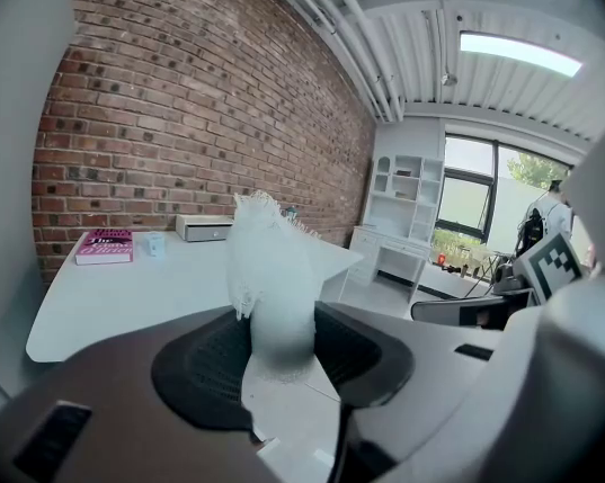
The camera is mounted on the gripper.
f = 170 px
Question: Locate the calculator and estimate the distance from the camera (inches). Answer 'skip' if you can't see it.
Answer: skip

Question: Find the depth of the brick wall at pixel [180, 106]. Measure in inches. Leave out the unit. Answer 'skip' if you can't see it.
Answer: 19.0

